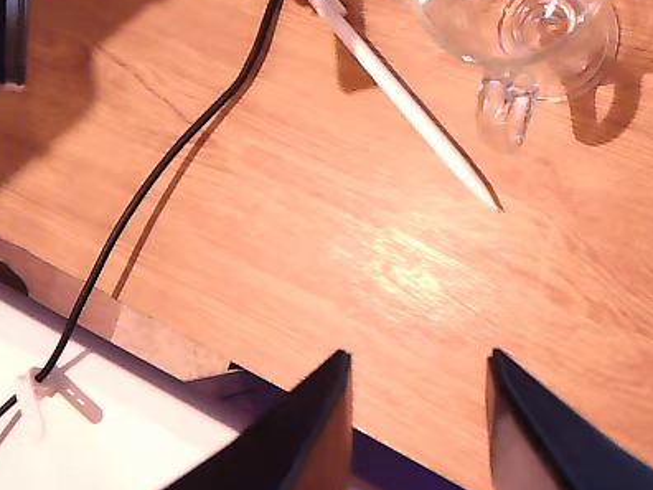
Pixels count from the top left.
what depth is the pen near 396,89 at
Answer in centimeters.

34 centimeters

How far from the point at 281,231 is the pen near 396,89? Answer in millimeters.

91 millimeters

